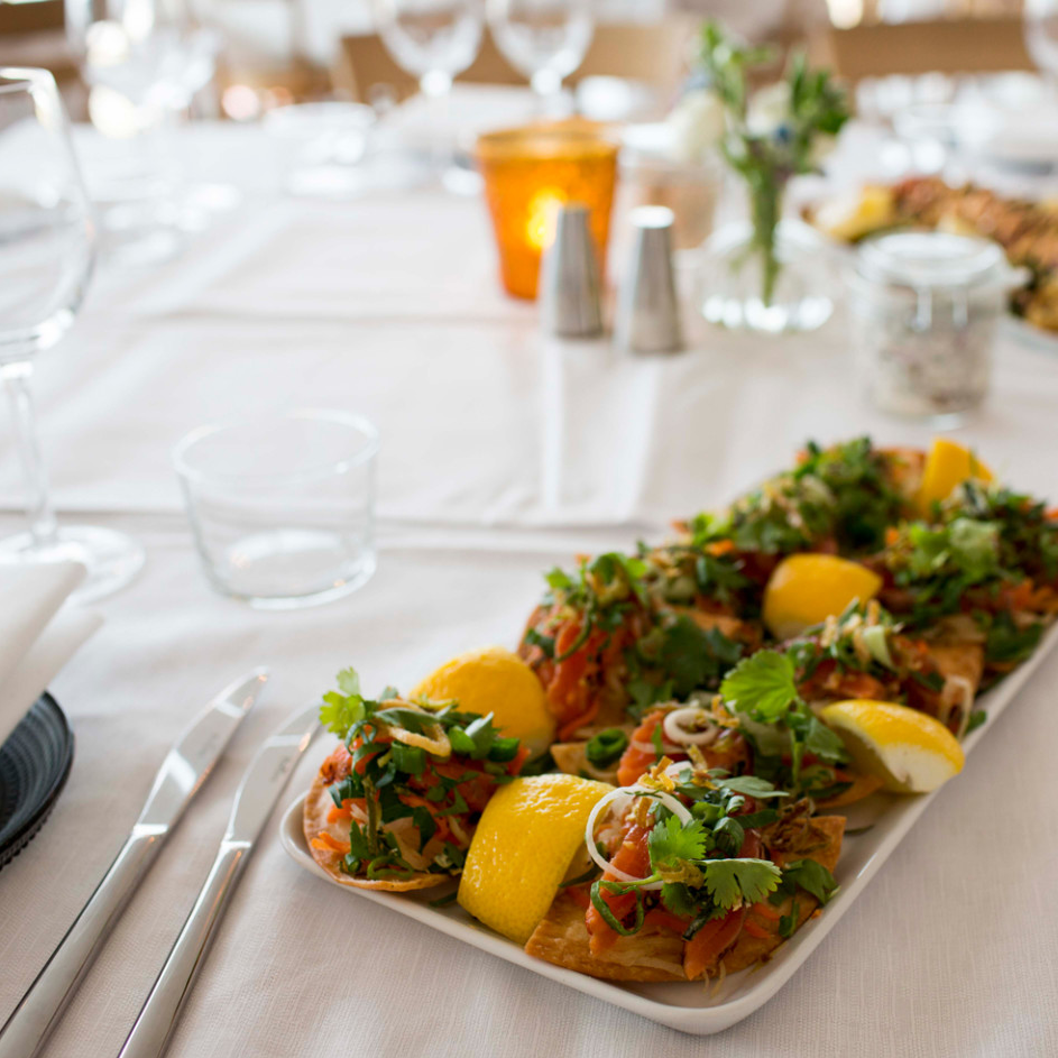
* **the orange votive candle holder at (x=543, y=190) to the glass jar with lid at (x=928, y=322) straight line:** 0.293 m
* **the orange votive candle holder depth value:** 1.068 m
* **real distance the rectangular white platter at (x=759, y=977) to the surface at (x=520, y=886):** 0.076 m
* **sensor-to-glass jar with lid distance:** 0.892 m
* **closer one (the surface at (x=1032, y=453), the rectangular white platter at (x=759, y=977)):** The rectangular white platter at (x=759, y=977)
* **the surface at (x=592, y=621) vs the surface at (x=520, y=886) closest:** The surface at (x=520, y=886)
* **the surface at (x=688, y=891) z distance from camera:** 0.503 m
